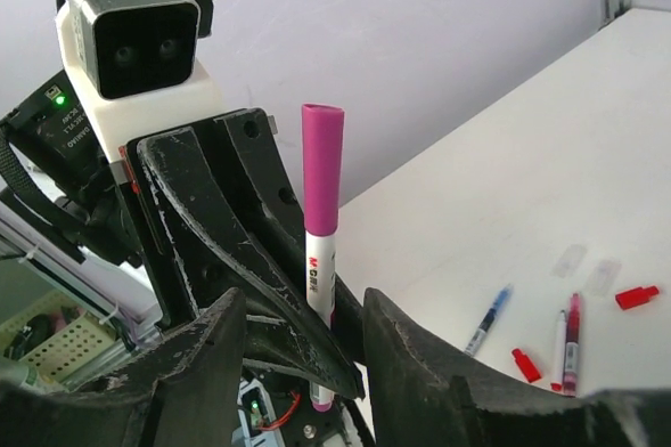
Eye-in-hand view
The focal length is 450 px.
**How far do I shift left or right to line up with the translucent pink-red pen at 322,121?**
0.2 inches to the right

**Side offset from my fingertips to the slim blue-ended pen at 502,298?**
8.5 inches to the right

**how far forward along the gripper's axis is the slim blue-ended pen at 502,298 relative to the finger tips**
7.0 inches

**How far should the end effector advance along its axis to be level with the translucent pink-red pen at 322,121?**
0.8 inches

